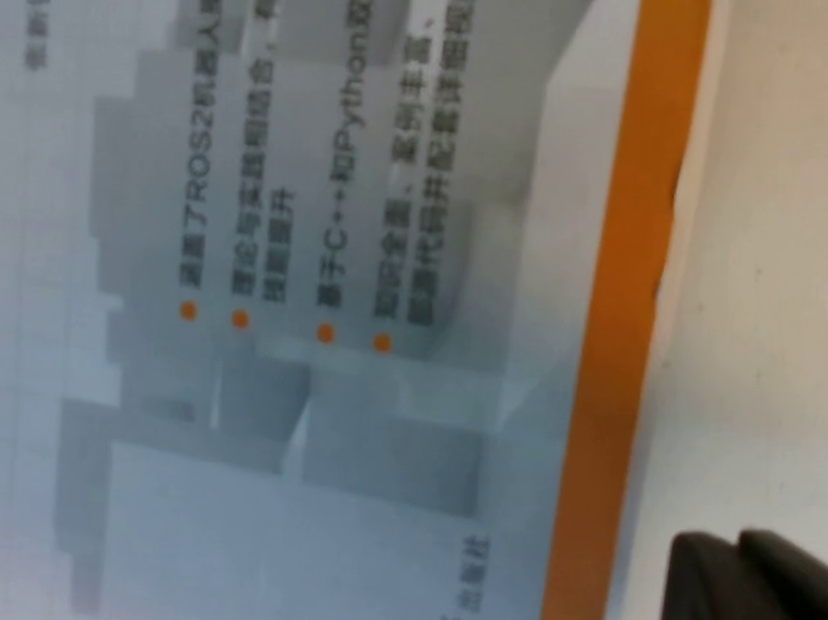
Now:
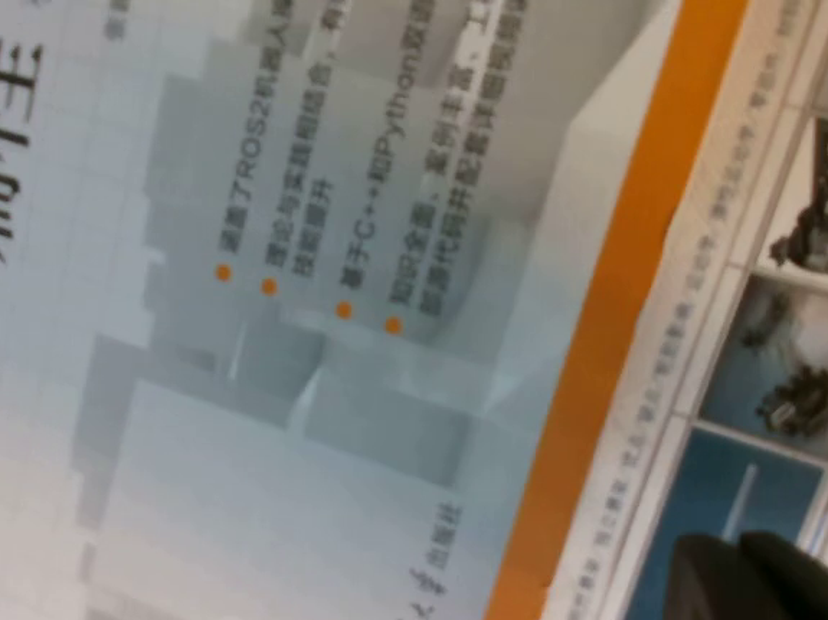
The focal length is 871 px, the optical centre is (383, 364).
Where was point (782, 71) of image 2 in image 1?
out of view
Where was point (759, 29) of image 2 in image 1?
out of view
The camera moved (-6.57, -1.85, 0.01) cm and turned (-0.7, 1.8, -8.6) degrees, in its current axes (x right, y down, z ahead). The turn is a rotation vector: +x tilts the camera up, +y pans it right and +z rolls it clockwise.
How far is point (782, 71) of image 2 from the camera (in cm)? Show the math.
In image 1: out of view, so can't triangulate
Depth ≈ 13.4 cm
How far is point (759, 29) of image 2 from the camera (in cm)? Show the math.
In image 1: out of view, so can't triangulate
Depth ≈ 13.3 cm
